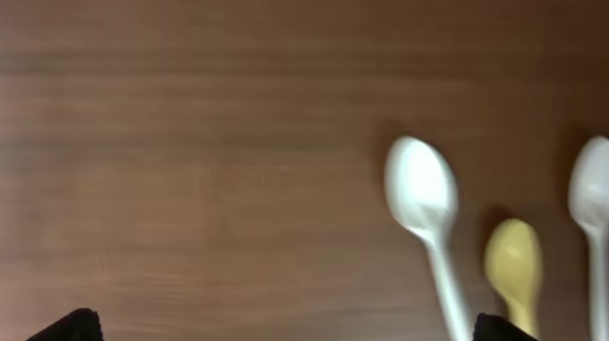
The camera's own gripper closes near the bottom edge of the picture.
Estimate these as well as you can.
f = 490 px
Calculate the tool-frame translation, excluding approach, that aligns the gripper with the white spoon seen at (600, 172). Right: 19.8 cm; down: 6.4 cm
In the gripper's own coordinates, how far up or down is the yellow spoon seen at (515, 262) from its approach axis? Down: 11.5 cm
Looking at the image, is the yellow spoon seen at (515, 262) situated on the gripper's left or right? Right
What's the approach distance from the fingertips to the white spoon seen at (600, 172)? 20.4 cm
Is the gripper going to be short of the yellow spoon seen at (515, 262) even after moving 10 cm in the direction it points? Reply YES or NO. YES
